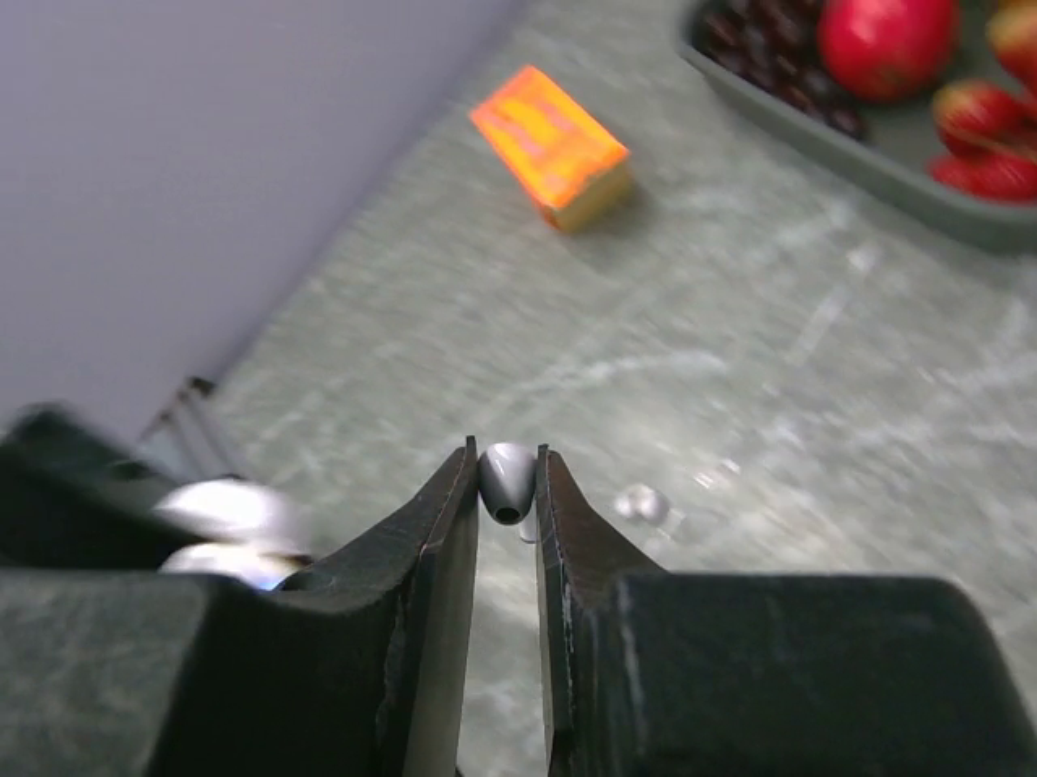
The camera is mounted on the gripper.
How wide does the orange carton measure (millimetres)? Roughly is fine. Probably around 73 mm.
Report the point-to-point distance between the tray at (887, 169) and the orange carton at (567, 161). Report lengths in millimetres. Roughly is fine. Estimated: 220 mm.
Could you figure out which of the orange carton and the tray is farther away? I think the orange carton.
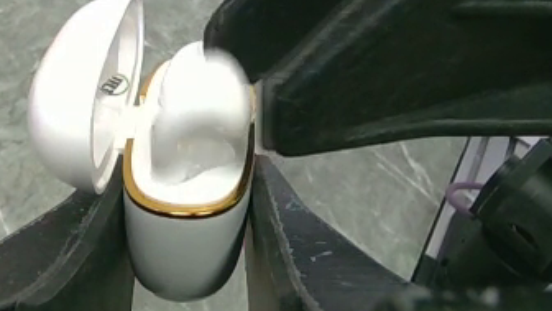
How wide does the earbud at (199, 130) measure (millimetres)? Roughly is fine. Probably around 15 mm.
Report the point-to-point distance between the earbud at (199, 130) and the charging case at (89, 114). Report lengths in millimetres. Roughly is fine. Estimated: 18 mm.
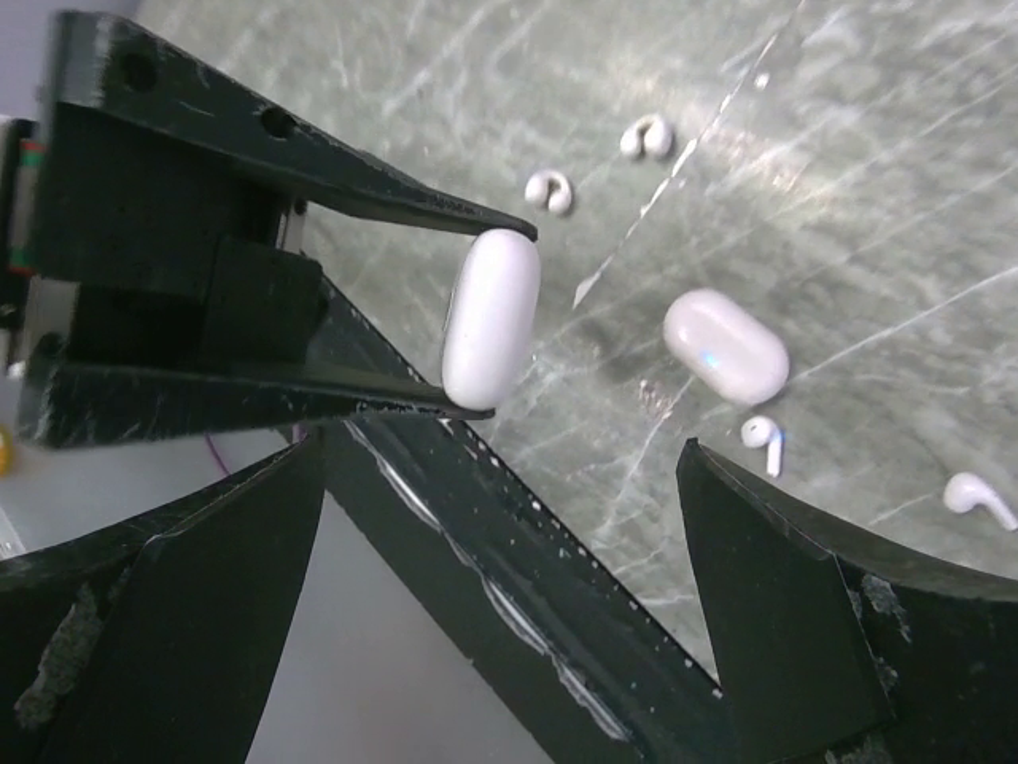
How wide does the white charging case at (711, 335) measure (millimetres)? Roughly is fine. Probably around 38 mm.
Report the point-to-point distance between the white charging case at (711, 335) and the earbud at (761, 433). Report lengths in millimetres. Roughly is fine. Estimated: 55 mm.
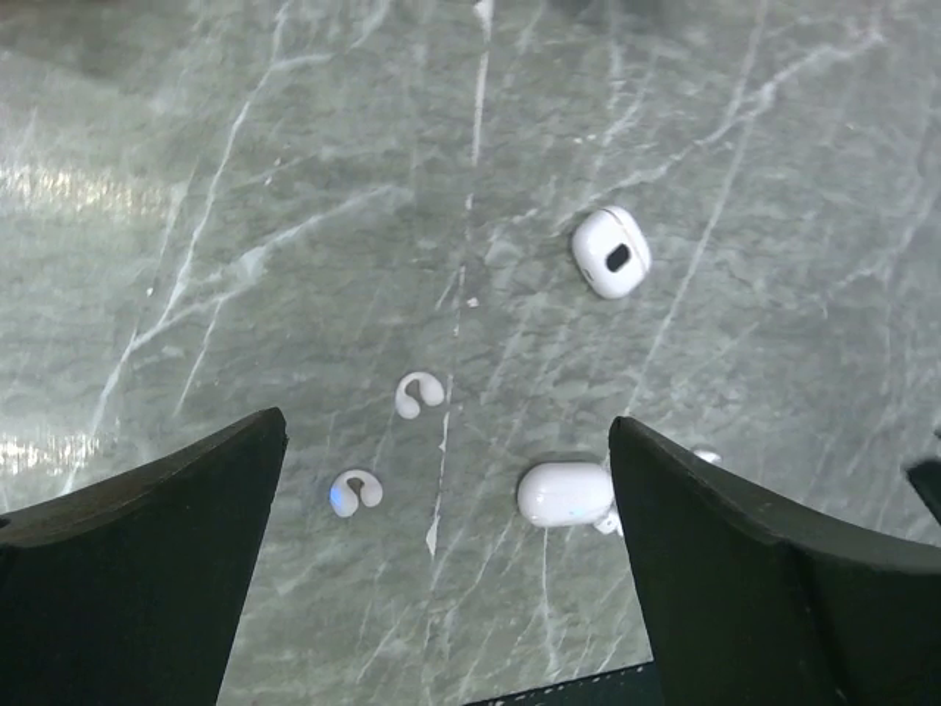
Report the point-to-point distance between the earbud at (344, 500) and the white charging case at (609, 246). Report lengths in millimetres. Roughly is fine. Estimated: 209 mm.
